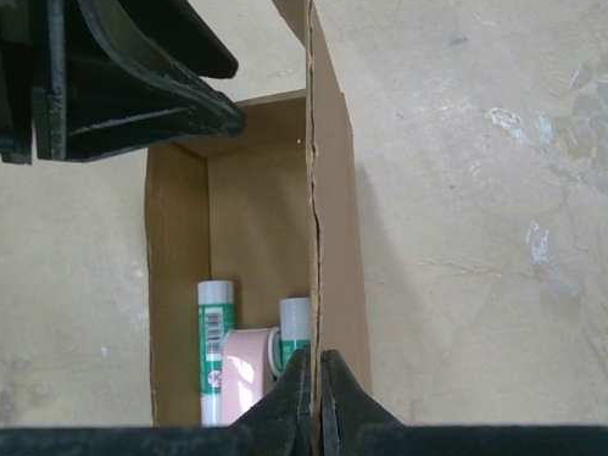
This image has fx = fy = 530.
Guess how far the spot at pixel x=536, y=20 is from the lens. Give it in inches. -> About 13.1 inches.
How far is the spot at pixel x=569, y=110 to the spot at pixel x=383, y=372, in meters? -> Roughly 0.191 meters.
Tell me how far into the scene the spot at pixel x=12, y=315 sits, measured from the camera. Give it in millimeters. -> The spot at pixel x=12, y=315 sits about 333 millimeters away.
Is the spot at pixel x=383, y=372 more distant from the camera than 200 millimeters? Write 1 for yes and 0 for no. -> 1
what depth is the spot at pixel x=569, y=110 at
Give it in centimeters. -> Roughly 31.3 centimeters.
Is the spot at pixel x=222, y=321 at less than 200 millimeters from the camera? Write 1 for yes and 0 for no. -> 0
